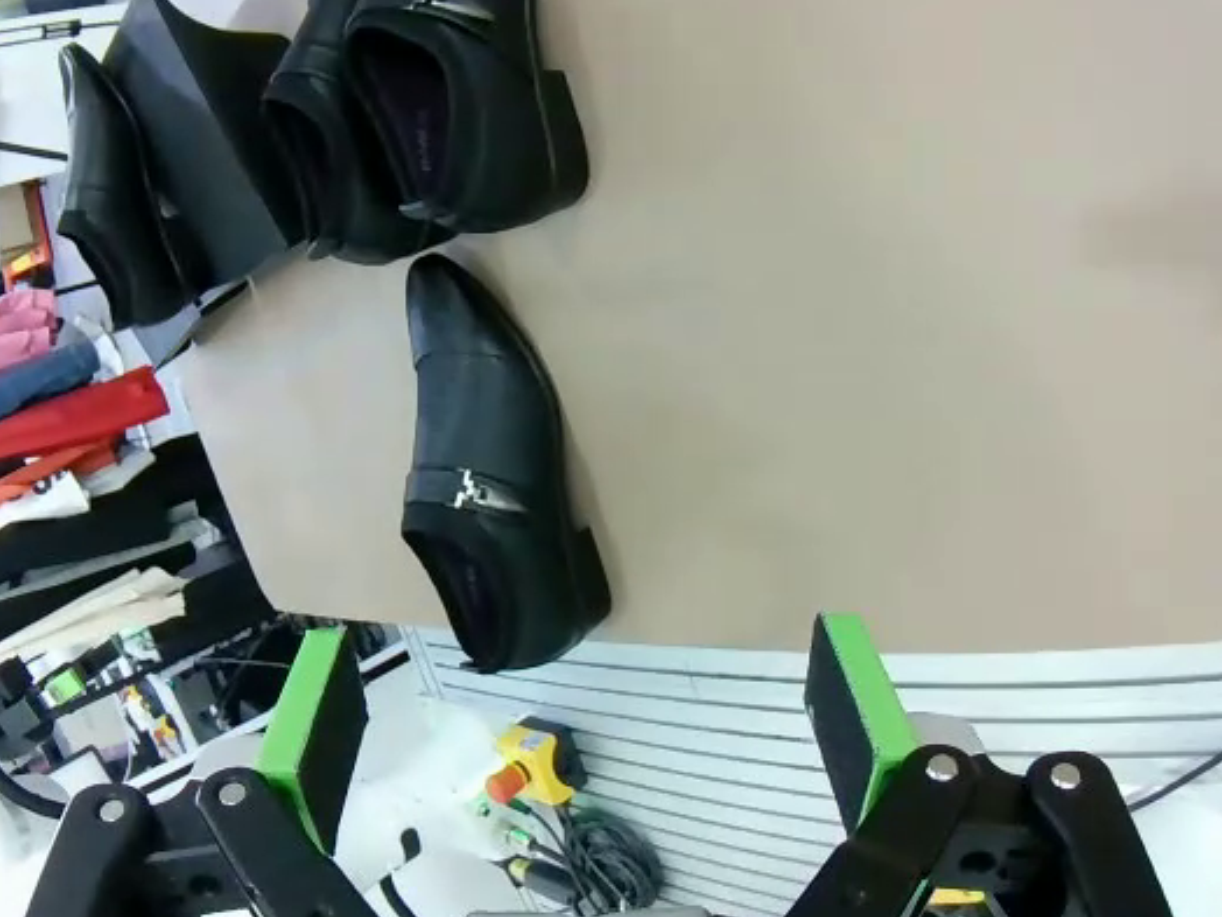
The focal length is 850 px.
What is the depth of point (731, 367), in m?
0.435
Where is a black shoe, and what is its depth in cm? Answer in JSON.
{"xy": [502, 547], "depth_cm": 50.2}
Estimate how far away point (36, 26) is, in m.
2.408
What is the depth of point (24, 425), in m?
1.734
